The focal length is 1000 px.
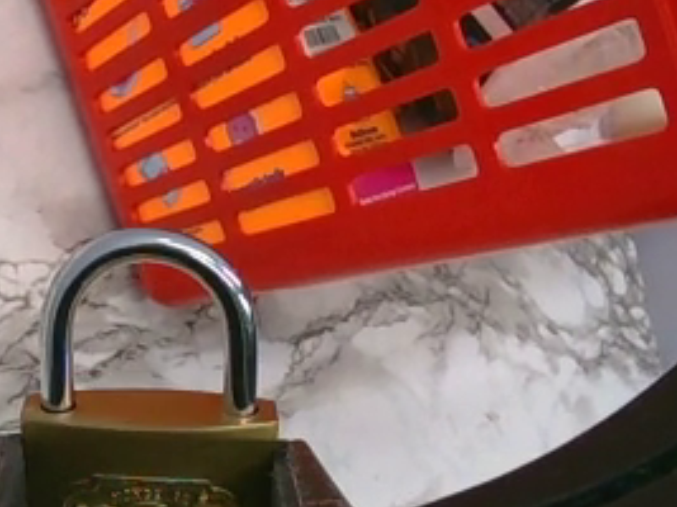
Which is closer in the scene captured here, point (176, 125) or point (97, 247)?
point (97, 247)

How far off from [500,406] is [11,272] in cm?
32.1

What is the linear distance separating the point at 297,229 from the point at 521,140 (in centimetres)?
7.7

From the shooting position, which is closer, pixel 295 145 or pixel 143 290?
pixel 295 145

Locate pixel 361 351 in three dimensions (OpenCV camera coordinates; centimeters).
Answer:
(1.0, 4.7, 48.0)

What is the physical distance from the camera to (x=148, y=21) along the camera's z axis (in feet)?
1.096

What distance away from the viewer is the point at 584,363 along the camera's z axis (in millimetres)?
663

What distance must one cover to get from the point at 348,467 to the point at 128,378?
0.131m

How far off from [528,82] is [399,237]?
0.177 feet

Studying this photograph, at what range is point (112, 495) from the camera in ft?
0.449

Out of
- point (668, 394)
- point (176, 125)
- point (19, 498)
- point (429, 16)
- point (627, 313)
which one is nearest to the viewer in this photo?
point (19, 498)

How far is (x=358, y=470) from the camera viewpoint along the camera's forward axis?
0.456 m

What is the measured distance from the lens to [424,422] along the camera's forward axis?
1.665ft

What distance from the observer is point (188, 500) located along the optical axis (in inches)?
5.44

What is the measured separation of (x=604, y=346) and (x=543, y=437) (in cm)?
12.0

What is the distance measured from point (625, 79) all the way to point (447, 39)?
0.047 metres

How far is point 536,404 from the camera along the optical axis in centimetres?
60.2

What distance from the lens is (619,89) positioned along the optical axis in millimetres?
238

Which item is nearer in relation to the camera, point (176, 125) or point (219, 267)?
point (219, 267)

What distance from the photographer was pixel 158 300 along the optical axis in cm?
36.8

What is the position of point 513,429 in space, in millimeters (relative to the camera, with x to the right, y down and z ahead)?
(98, 100, 574)

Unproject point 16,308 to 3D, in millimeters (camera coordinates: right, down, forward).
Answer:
(-111, 19, 333)

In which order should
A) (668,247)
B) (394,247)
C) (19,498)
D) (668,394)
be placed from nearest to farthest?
(19,498), (668,394), (394,247), (668,247)
